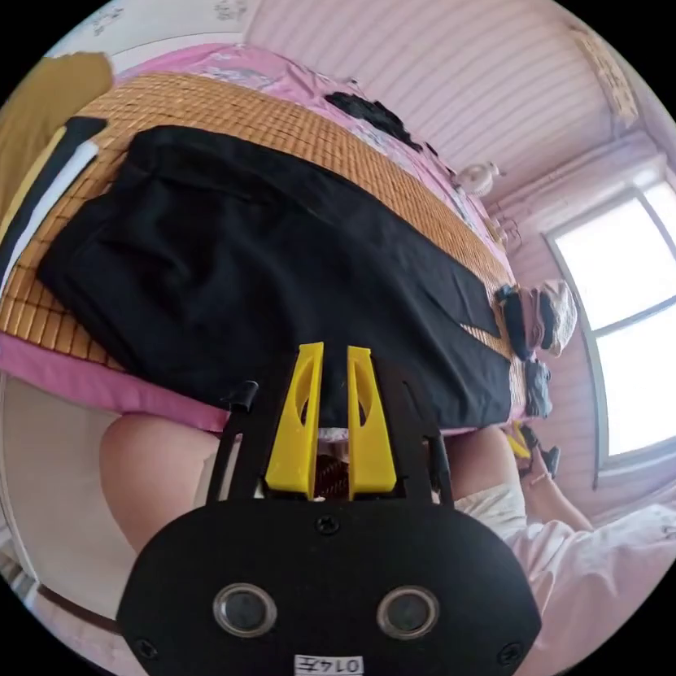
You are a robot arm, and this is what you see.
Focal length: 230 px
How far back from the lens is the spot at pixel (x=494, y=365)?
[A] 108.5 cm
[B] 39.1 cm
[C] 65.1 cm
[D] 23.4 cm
[C] 65.1 cm
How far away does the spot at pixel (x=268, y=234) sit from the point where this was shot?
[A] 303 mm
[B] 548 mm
[A] 303 mm
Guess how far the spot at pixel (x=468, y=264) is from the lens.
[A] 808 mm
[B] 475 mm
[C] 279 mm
[A] 808 mm
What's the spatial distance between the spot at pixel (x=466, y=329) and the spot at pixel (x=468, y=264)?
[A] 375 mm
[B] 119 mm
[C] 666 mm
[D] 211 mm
[A] 375 mm
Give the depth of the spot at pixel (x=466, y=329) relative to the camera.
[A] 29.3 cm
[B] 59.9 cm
[B] 59.9 cm
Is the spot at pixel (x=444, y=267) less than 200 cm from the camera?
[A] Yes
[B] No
[A] Yes
